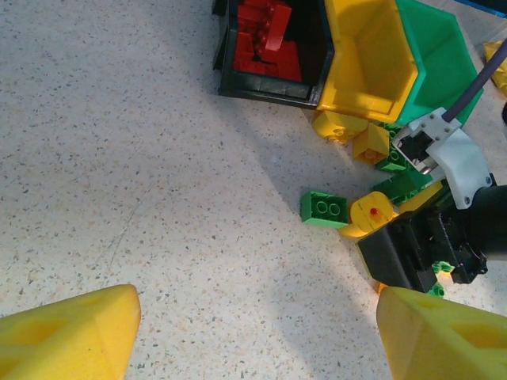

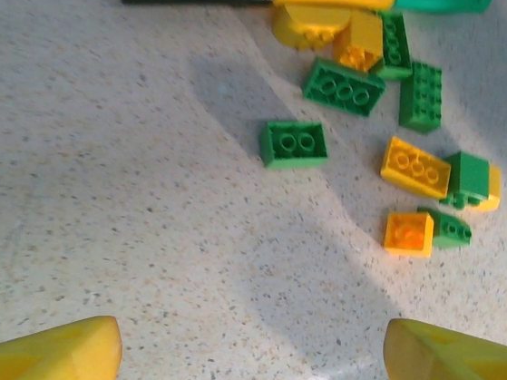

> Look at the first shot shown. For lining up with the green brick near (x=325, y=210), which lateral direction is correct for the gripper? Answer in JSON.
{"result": "right"}
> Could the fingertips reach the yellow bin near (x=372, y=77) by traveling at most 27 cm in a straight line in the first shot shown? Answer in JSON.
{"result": false}
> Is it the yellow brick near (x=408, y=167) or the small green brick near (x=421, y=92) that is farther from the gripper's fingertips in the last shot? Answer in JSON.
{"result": "small green brick"}
